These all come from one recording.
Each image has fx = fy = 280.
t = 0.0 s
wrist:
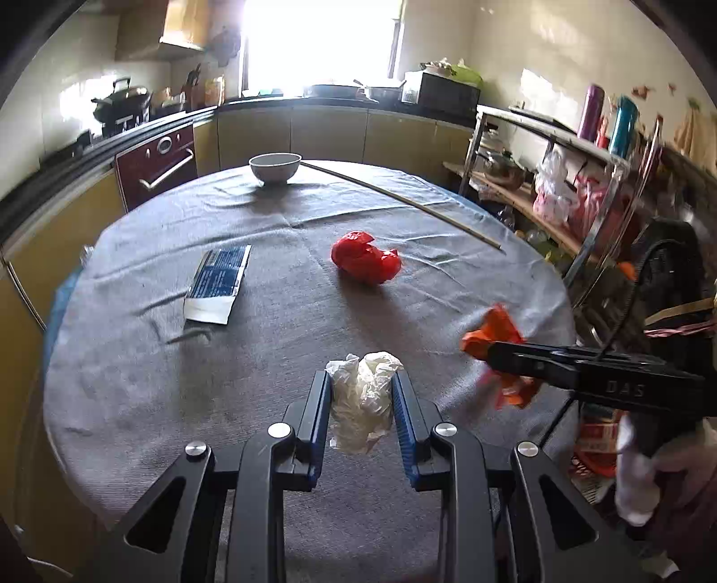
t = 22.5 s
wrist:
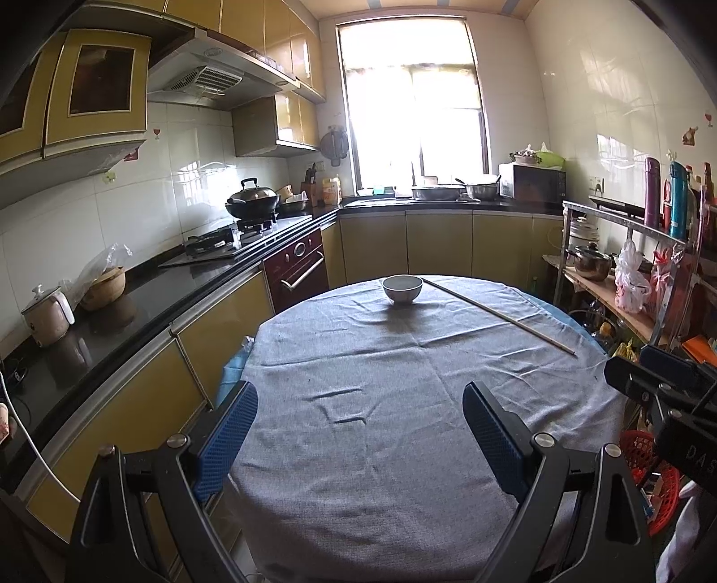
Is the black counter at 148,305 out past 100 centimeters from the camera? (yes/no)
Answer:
No
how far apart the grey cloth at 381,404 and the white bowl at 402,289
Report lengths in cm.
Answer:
Approximately 35.8 centimeters
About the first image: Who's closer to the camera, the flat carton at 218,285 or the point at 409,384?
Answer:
The point at 409,384
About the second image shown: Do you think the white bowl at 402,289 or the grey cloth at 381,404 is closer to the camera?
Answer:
The grey cloth
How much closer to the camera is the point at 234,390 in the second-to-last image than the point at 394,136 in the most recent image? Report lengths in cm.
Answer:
173.0 centimeters
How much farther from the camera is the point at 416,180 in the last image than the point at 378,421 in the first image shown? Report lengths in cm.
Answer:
185.8 centimeters
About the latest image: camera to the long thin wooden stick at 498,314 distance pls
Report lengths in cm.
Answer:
Approximately 65.7 centimeters
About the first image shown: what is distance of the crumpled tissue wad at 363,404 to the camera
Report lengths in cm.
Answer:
Approximately 11.4 centimeters
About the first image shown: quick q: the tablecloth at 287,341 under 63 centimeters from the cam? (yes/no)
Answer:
Yes
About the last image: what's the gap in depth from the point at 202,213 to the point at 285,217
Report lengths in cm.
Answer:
Approximately 51.5 centimeters
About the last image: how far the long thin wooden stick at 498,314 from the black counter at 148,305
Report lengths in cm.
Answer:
Approximately 88.8 centimeters
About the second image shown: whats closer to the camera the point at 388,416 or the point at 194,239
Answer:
The point at 388,416
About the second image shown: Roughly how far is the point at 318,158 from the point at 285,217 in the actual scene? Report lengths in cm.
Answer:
Approximately 70.7 centimeters
